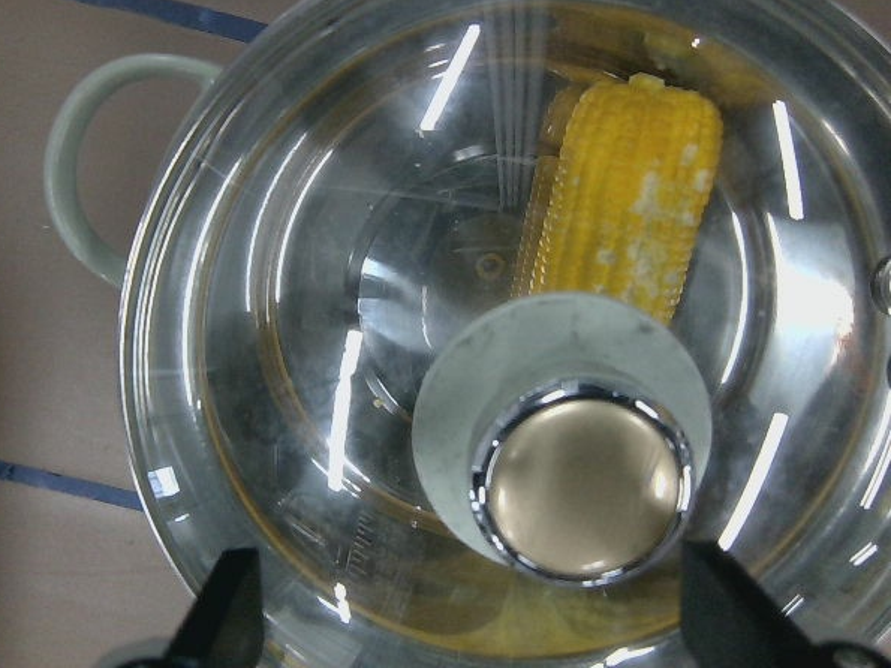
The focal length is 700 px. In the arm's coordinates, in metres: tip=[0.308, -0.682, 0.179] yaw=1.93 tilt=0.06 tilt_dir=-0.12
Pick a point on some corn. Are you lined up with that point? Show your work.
Corn: pixel (610, 226)
Where the gripper would land: (465, 555)
Error right in the picture ≈ 0.051 m
Error up in the picture ≈ 0.071 m
Picture right, in the arm's axes = (cos(yaw), sin(yaw)) = (cos(1.93), sin(1.93)) = (-0.352, 0.936)
Picture up, in the arm's axes = (-sin(yaw), cos(yaw)) = (-0.936, -0.352)
Move = error right * picture right + error up * picture up = 0.051 * (-0.352, 0.936) + 0.071 * (-0.936, -0.352) = (-0.084, 0.023) m
Goal = tip + move = (0.308, -0.682) + (-0.084, 0.023) = (0.224, -0.659) m
Length of the move = sqrt((-0.084)^2 + 0.023^2) = 0.087 m
Lined up (within 0.02 m)? 0.087 >= 0.02, so no
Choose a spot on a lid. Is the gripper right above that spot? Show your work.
Lid: pixel (337, 222)
Where the gripper would land: (465, 555)
Error right in the picture ≈ -0.044 m
Error up in the picture ≈ 0.072 m
Picture right, in the arm's axes = (cos(yaw), sin(yaw)) = (cos(1.93), sin(1.93)) = (-0.352, 0.936)
Picture up, in the arm's axes = (-sin(yaw), cos(yaw)) = (-0.936, -0.352)
Move = error right * picture right + error up * picture up = -0.044 * (-0.352, 0.936) + 0.072 * (-0.936, -0.352) = (-0.052, -0.067) m
Goal = tip + move = (0.308, -0.682) + (-0.052, -0.067) = (0.256, -0.749) m
Length of the move = sqrt((-0.052)^2 + (-0.067)^2) = 0.085 m
Lined up (within 0.02 m)? 0.085 >= 0.02, so no
